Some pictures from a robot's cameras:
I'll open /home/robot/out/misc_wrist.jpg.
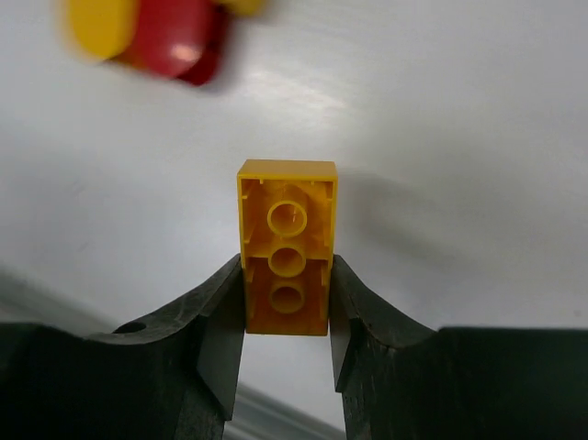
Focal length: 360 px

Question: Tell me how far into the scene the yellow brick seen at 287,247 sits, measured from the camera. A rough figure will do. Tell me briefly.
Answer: Depth: 12cm.

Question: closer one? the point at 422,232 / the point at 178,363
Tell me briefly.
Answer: Should be the point at 178,363.

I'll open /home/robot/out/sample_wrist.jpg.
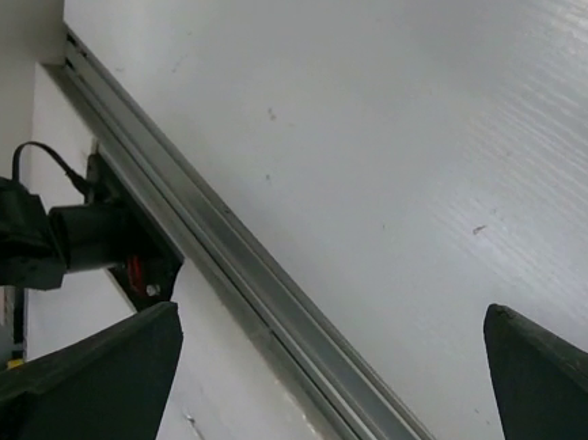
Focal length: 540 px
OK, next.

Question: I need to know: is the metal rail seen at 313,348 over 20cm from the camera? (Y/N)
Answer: Y.

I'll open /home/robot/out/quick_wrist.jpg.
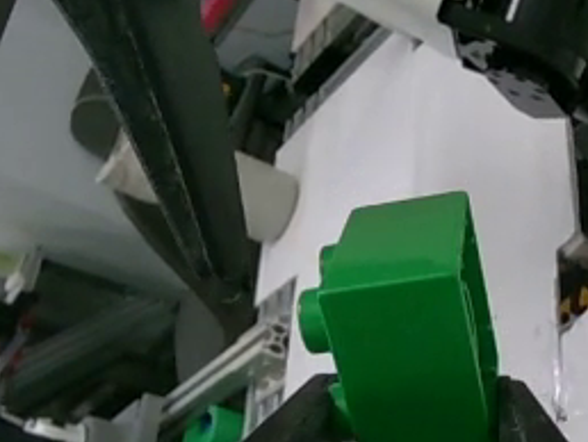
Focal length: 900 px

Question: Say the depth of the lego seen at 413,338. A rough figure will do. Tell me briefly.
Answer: Approximately 12cm.

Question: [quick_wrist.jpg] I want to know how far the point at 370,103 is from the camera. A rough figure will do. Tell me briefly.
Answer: 89cm or so.

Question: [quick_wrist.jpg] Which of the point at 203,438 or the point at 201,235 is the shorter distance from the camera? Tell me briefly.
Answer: Closer: the point at 201,235

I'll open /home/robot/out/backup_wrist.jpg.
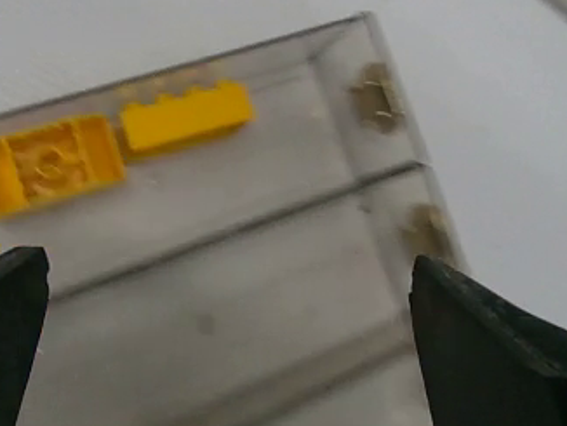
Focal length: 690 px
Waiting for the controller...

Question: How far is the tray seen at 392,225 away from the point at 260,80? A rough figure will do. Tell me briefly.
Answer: roughly 11cm

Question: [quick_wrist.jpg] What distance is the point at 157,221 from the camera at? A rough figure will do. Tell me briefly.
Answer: It's 195cm away.

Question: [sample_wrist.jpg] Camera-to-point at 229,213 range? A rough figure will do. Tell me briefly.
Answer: Roughly 41cm.

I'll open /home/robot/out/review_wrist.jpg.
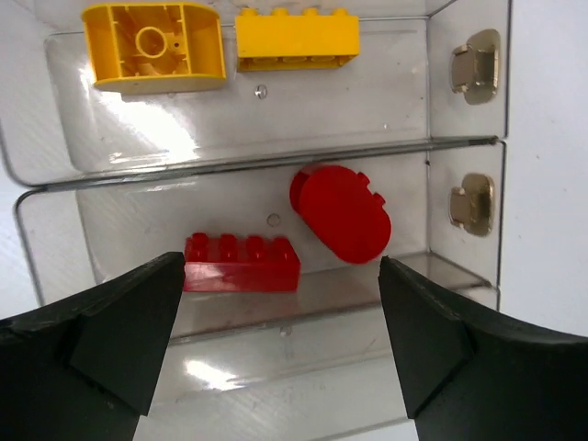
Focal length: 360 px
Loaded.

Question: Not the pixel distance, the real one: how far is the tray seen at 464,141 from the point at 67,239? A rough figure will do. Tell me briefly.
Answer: About 23cm apart.

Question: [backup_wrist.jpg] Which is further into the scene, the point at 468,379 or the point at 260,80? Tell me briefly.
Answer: My answer is the point at 260,80.

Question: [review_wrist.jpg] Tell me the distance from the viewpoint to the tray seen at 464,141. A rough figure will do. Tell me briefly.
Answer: Roughly 18cm from the viewpoint.

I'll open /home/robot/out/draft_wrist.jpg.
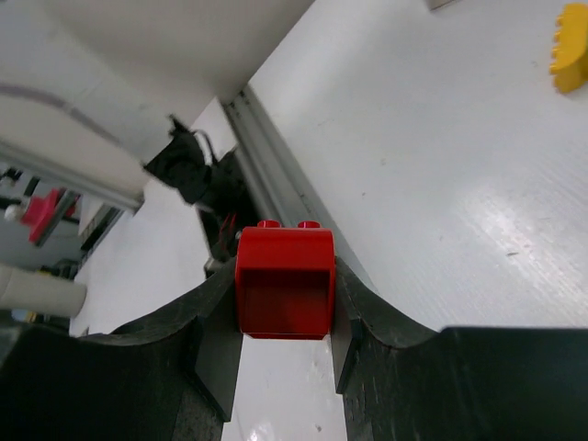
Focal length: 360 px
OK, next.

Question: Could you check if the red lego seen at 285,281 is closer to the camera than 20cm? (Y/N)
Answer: Y.

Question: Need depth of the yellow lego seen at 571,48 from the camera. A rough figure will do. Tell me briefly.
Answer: Estimated at 27cm.

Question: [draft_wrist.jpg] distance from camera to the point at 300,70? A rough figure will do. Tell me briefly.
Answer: The depth is 57cm.

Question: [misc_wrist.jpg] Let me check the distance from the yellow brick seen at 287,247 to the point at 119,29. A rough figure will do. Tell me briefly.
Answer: I'd say 15cm.

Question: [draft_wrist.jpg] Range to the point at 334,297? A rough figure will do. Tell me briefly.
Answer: I'd estimate 11cm.

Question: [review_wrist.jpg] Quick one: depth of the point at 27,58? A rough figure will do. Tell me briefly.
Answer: It's about 19cm away.

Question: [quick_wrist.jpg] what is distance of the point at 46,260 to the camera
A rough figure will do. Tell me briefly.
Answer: Depth: 304cm.

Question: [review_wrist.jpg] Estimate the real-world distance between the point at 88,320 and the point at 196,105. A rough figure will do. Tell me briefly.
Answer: 15cm or so.

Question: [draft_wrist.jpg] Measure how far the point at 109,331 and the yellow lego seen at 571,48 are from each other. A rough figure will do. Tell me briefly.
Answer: About 78cm.

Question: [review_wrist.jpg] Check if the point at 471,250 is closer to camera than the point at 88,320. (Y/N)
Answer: N.

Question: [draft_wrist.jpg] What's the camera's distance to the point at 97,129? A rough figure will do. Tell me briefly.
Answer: Somewhere near 39cm.

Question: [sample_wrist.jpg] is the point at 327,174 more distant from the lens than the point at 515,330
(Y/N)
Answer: Y.

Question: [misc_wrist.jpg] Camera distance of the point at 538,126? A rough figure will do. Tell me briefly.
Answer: Estimated at 18cm.

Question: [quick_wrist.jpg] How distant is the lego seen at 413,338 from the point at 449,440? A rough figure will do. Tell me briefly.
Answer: About 2cm.

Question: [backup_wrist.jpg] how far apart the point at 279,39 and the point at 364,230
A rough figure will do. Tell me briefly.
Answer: Around 12cm, point to point.

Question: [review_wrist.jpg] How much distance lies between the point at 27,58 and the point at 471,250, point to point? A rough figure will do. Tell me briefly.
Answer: Somewhere around 27cm.

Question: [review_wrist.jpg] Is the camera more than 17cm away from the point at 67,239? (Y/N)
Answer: Y.

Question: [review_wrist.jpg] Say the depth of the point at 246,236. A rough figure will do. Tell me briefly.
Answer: That's 23cm.

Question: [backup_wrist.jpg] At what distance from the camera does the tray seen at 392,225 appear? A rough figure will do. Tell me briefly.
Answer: It's about 38cm away.

